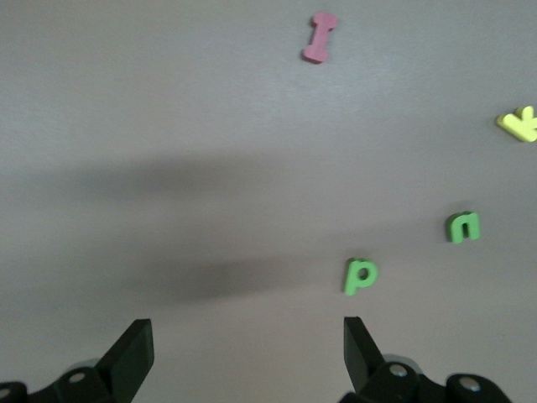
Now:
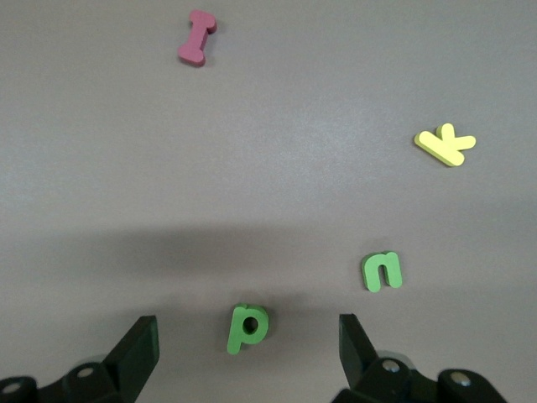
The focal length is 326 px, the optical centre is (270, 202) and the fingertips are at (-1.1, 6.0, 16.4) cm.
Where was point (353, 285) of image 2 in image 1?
[440, 238]
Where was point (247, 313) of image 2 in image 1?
[361, 265]
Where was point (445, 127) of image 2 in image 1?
[526, 109]
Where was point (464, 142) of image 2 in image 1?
out of view
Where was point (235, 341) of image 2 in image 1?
[350, 286]
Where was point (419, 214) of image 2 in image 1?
[496, 181]
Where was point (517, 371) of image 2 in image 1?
out of view
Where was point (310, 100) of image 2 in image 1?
[410, 89]
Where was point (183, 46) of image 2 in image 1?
[307, 46]
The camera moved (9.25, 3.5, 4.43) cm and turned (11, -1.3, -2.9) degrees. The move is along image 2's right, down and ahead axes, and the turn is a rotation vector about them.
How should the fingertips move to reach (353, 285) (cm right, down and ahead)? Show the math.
In image 1: (440, 238)
Lens distortion: small
Corrected for the turn = (440, 238) rotated by (-11, 1.3, 2.9) degrees = (454, 314)
Parallax in x = 454 - 353 = 101 px
Pixels from centre = 454 - 270 = 184 px
Depth = (focal length · move right - pixels from centre · move ahead) / parallax = (326 · 9.25 - 184 · 4.43) / 101 = (3015.5 - 815.12) / 101 = 2200.38 / 101 = 21.8 cm
Right of the camera = (x - centre x) · depth / focal length = (353 - 270) · 21.8 / 326 = 5.6 cm
Down from the camera = (y - centre y) · depth / focal length = (285 - 202) · 21.8 / 326 = 5.6 cm
Offset = (right, down, depth) - fingertips = (5.6, 5.6, 21.8) - (-1.1, 6.0, 16.4) = (6.7, -0.4, 5.4) cm
If I closed now, would that point be between the fingertips? no
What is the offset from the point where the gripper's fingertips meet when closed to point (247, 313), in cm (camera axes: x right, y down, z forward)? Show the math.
In image 1: (361, 265)
Lens distortion: small
Corrected for the turn = (361, 265) rotated by (-11, 1.3, 2.9) degrees = (370, 339)
Parallax in x = 370 - 247 = 123 px
Pixels from centre = 370 - 270 = 100 px
Depth = (focal length · move right - pixels from centre · move ahead) / parallax = (326 · 9.25 - 100 · 4.43) / 123 = (3015.5 - 443) / 123 = 2572.5 / 123 = 20.9 cm
Right of the camera = (x - centre x) · depth / focal length = (247 - 270) · 20.9 / 326 = -1.5 cm
Down from the camera = (y - centre y) · depth / focal length = (313 - 202) · 20.9 / 326 = 7.1 cm
Offset = (right, down, depth) - fingertips = (-1.5, 7.1, 20.9) - (-1.1, 6.0, 16.4) = (-0.4, 1.1, 4.5) cm
If I closed now, would that point be between the fingertips? no
